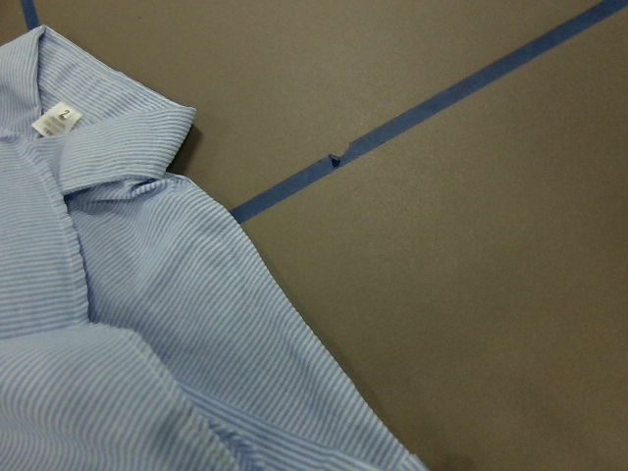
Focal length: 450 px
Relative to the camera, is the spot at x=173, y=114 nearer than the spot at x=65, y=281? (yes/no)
No.

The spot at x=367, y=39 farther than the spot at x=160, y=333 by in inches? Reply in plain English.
The spot at x=367, y=39 is farther from the camera than the spot at x=160, y=333 by 2.3 in.

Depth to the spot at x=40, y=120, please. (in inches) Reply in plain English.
The camera is separated from the spot at x=40, y=120 by 11.1 in.

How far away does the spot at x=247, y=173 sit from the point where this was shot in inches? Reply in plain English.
The estimated depth of the spot at x=247, y=173 from the camera is 9.3 in.

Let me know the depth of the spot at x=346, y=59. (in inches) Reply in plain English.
The photo places the spot at x=346, y=59 at a depth of 10.1 in.

